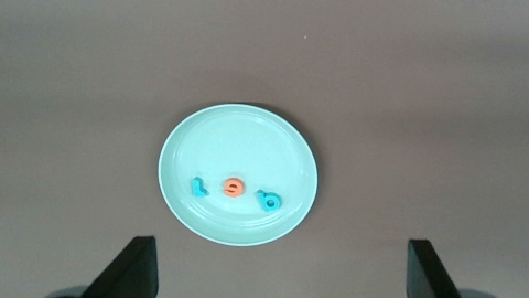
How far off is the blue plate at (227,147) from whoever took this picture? Estimated at 0.541 m.
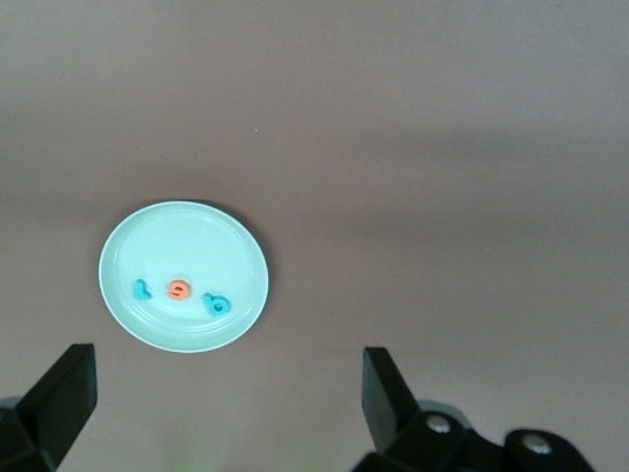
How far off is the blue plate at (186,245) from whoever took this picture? Estimated at 0.539 m.
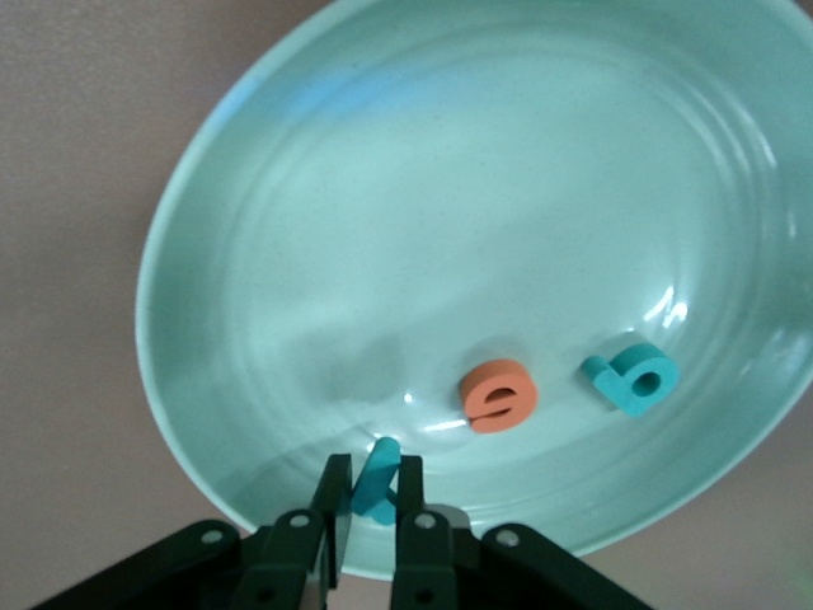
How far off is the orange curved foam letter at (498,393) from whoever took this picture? Estimated at 0.165 m.
